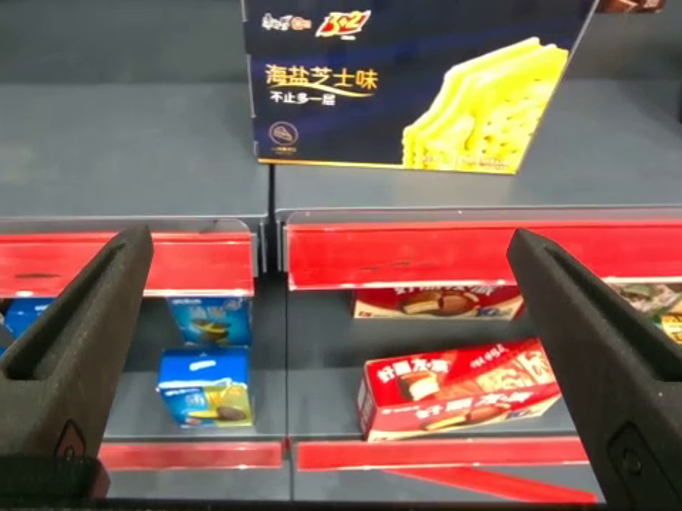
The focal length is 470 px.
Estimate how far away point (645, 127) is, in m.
0.308
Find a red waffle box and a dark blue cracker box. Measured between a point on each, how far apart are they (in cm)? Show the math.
Red waffle box: at (446, 391), depth ≈ 51.2 cm
Dark blue cracker box: at (203, 381), depth ≈ 50.0 cm
Difference in the image plane ≈ 26.6 cm
Depth difference = 51.2 − 50.0 = 1.2 cm
Distance = √(difference in the image plane² + depth difference²) = √(26.6² + 1.2²) = 26.6 cm
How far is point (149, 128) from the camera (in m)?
0.316
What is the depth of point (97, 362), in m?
0.089
